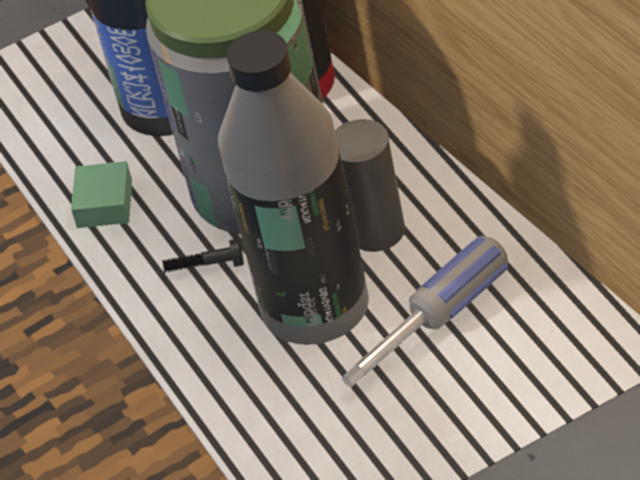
(1) Give me the depth of the cylinder at (371, 184). In feet, please. Answer in JSON.
Solution: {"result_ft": 4.8}
(2) What is the depth value of the bolt at (207, 258)? In feet, please. Answer in JSON.
Solution: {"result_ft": 4.9}
(3) What's the depth of the surface at (446, 317) in this frame? In feet, please. Answer in JSON.
Solution: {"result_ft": 4.7}
(4) Looking at this photo, what's the depth of the screwdriver at (441, 298)? In feet, please. Answer in JSON.
Solution: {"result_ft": 4.7}
(5) If I'm looking through this camera, how far away is the bottle at (290, 197)? In feet, please. Answer in JSON.
Solution: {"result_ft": 4.5}
(6) Range to the surface at (206, 186)? In feet, please. Answer in JSON.
Solution: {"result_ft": 4.9}
(7) camera to the surface at (633, 115) distance pls
In feet, please. Answer in JSON.
Solution: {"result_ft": 4.3}
(8) Depth to the surface at (336, 103), please. In feet, please. Answer in JSON.
Solution: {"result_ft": 5.2}
